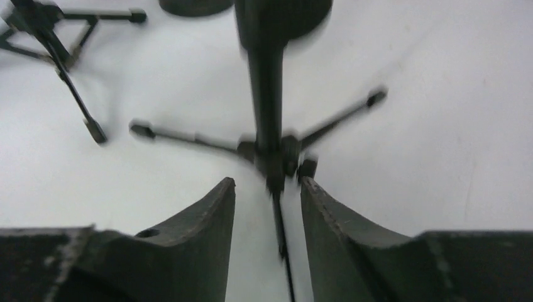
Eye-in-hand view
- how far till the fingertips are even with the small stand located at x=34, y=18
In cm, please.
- 15.2 cm.
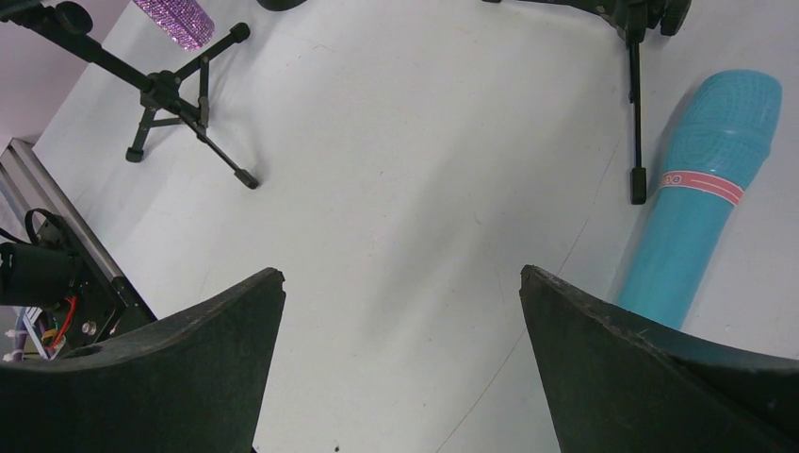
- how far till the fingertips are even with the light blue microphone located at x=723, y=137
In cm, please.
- 8.6 cm.
